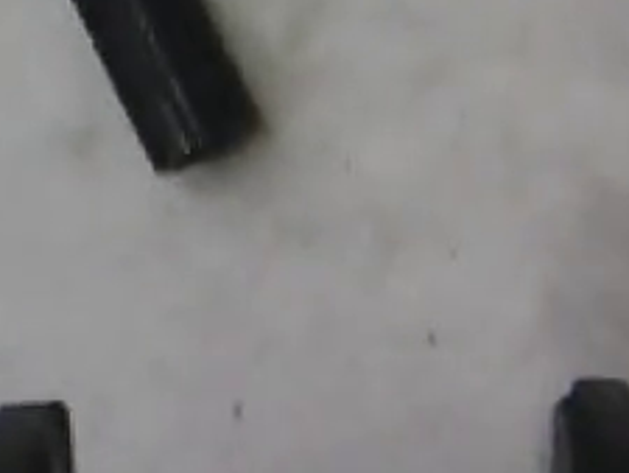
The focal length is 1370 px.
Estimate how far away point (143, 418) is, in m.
0.231
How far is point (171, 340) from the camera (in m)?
0.230
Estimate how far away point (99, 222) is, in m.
0.236
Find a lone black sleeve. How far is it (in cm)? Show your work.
Position in the image: (157, 48)
Opposite edges: (109, 75), (214, 22)
Size in the image = √((214 − 109)² + (75 − 22)²) = 118 px
Actual size ≈ 1.9 cm
Depth = focal length × actual size / size in the image = 1370 × 1.9 / 118 = 22.1 cm
